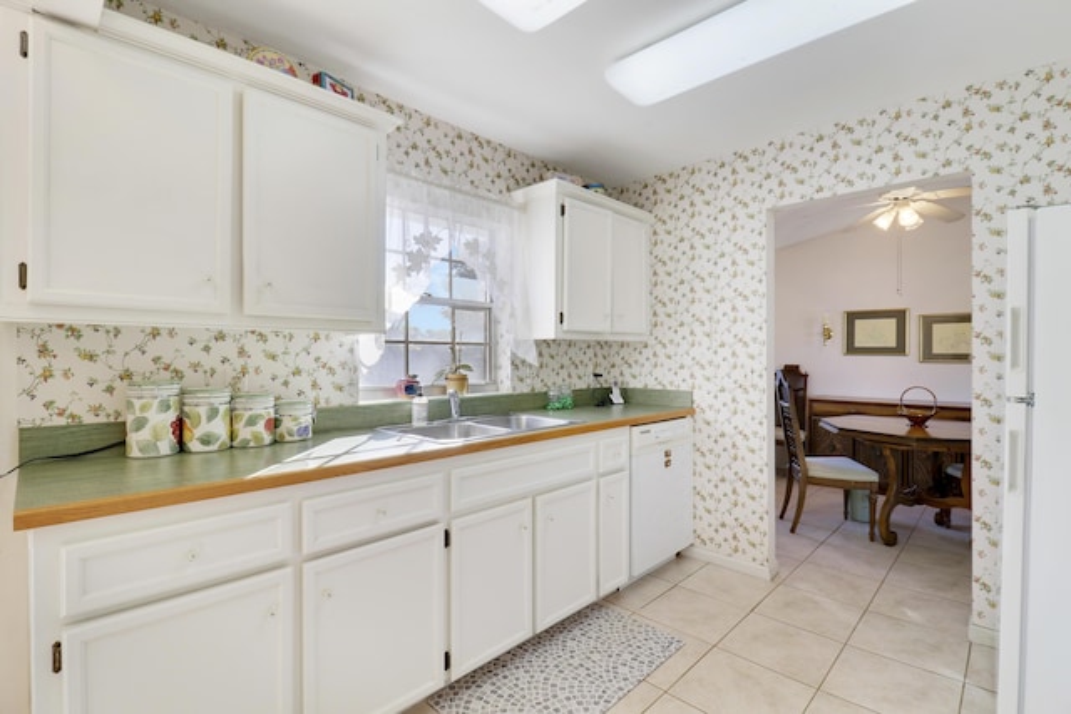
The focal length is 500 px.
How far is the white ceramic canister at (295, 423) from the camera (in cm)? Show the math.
Edge pixels: (295, 399), (295, 442)
Real span ≈ 16.1 cm
Span in the image = 442 − 399 = 43 px
Depth = focal length × real span / span in the image = 500 × 16.1 / 43 = 187.2 cm
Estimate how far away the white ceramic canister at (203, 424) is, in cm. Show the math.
Edge pixels: (206, 388), (206, 452)
Real span ≈ 21.5 cm
Span in the image = 452 − 388 = 64 px
Depth = focal length × real span / span in the image = 500 × 21.5 / 64 = 168.0 cm
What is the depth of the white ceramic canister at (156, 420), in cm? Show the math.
Edge pixels: (153, 382), (153, 457)
Real span ≈ 23.9 cm
Span in the image = 457 − 382 = 75 px
Depth = focal length × real span / span in the image = 500 × 23.9 / 75 = 159.3 cm
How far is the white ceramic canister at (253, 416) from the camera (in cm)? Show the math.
Edge pixels: (253, 392), (253, 447)
Real span ≈ 19.6 cm
Span in the image = 447 − 392 = 55 px
Depth = focal length × real span / span in the image = 500 × 19.6 / 55 = 178.2 cm
